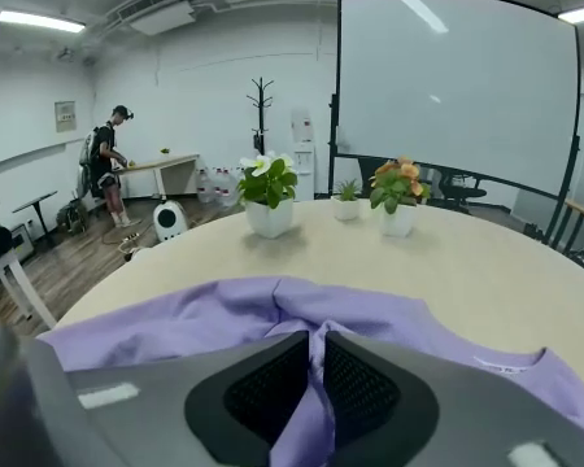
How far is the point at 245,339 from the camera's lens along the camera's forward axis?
15.0 cm

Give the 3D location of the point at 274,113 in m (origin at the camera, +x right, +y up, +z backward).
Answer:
(-0.275, 1.658, -2.500)

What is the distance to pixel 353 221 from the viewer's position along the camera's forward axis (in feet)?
1.351

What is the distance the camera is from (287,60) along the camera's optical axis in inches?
86.63

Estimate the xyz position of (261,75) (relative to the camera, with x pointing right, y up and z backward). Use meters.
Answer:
(-0.480, 2.175, -2.317)

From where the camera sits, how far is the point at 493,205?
2.550 m

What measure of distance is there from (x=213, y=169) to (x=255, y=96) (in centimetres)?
122.6

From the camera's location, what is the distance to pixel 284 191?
1.043 feet

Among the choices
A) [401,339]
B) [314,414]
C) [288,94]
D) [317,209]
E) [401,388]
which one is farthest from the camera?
[288,94]

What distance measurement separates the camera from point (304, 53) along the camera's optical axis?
7.017ft

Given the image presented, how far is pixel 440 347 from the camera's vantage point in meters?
0.128

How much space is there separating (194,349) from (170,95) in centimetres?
381.2

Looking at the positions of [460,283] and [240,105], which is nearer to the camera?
[460,283]

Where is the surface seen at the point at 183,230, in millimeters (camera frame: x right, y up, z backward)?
(-1075, 34, -1861)

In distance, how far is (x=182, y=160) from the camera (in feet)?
8.523

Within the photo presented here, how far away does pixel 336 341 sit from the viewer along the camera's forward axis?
0.301 ft

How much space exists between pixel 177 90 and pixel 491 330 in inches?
153.64

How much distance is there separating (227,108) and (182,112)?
797 millimetres

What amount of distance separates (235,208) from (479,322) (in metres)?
2.814

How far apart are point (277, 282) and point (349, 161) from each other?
2.847 metres

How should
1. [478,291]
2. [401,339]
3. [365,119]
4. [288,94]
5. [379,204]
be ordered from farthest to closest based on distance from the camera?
[288,94] → [365,119] → [379,204] → [478,291] → [401,339]

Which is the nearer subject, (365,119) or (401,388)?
(401,388)

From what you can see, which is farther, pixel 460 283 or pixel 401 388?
pixel 460 283
